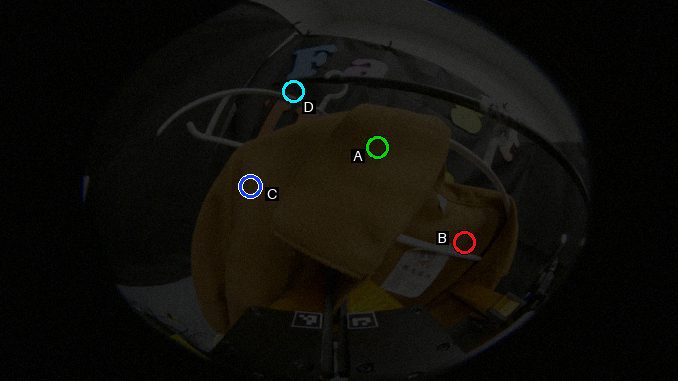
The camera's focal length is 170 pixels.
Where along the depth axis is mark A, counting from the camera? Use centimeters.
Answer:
7.4
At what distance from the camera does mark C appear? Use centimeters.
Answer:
7.8
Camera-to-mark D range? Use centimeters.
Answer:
61.8
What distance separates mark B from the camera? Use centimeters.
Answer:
13.8
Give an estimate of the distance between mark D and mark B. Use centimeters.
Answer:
82.5
